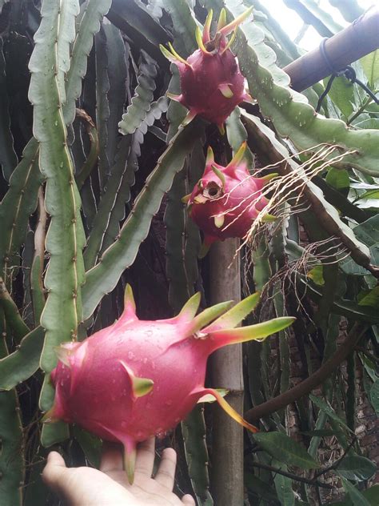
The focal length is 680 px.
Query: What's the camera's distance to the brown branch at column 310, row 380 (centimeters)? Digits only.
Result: 96.2
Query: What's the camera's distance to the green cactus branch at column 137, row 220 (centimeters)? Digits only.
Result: 70.8
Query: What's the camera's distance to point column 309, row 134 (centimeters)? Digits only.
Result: 69.2
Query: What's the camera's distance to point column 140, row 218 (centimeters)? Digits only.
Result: 70.9
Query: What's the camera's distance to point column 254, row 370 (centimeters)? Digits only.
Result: 96.3
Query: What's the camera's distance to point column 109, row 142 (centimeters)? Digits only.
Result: 84.8
